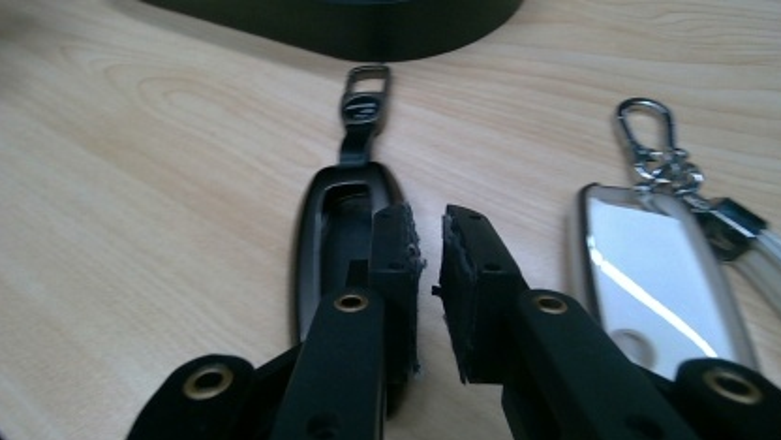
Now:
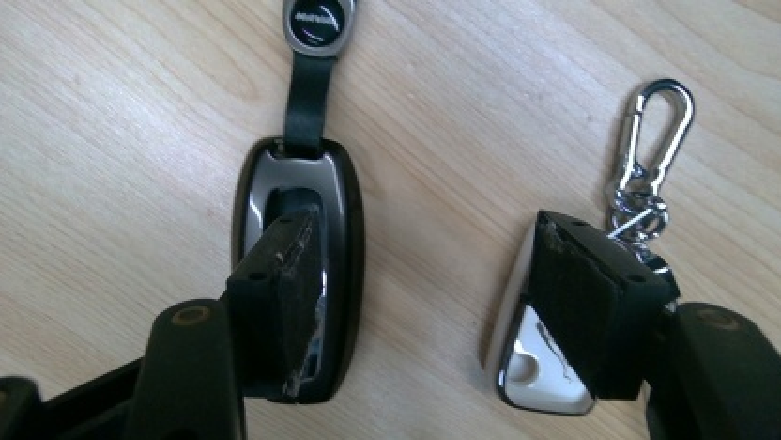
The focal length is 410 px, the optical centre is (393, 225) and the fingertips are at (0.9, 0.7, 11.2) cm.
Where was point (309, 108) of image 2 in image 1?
[357, 150]
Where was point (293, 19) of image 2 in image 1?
[345, 109]
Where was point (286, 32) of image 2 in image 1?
[340, 117]
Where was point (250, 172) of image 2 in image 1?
[311, 186]
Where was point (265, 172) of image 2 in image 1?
[322, 182]
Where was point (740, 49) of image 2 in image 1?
[683, 80]
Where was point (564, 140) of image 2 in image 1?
[574, 152]
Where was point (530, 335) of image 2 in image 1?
[619, 299]
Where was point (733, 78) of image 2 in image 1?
[690, 95]
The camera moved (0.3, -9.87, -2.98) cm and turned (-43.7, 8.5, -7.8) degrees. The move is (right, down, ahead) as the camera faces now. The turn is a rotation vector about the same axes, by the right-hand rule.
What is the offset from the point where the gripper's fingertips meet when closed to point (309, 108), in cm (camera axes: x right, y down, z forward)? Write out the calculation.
Same point in image 1: (357, 150)
Lens distortion: small
Without the rotation = (357, 150) rotated by (43.7, -8.5, 7.8) degrees = (294, -370)
Parallax in y = -370 − 108 = -478 px
Pixels from centre = -370 − 225 = -595 px
Depth = (focal length × move down − pixels from centre × move ahead) / parallax = (410 × (-9.87) − (-595) × (-2.98)) / (-478) = (-4046.7 − 1773.1) / (-478) = -5819.8 / (-478) = 12.2 cm
Right of the camera = (x − centre x) × depth / focal length = (309 − 393) × 12.2 / 410 = -2.5 cm
Down from the camera = (y − centre y) × depth / focal length = (108 − 225) × 12.2 / 410 = -3.5 cm
From the fingertips = (right, down, depth) − fingertips = (-2.5, -3.5, 12.2) − (0.9, 0.7, 11.2) = (-3.4, -4.2, 1.0) cm
Would the fingertips close on that exact spot? no
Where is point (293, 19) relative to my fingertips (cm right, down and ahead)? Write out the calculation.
Same point in image 1: (345, 109)
Lens distortion: small
Without the rotation = (345, 109) rotated by (43.7, -8.5, 7.8) degrees = (271, -517)
Parallax in y = -517 − 19 = -536 px
Pixels from centre = -517 − 225 = -742 px
Depth = (focal length × move down − pixels from centre × move ahead) / parallax = (410 × (-9.87) − (-742) × (-2.98)) / (-536) = (-4046.7 − 2211.16) / (-536) = -6257.86 / (-536) = 11.7 cm
Right of the camera = (x − centre x) × depth / focal length = (293 − 393) × 11.7 / 410 = -2.9 cm
Down from the camera = (y − centre y) × depth / focal length = (19 − 225) × 11.7 / 410 = -5.9 cm
From the fingertips = (right, down, depth) − fingertips = (-2.9, -5.9, 11.7) − (0.9, 0.7, 11.2) = (-3.8, -6.6, 0.5) cm
Would the fingertips close on that exact spot? no
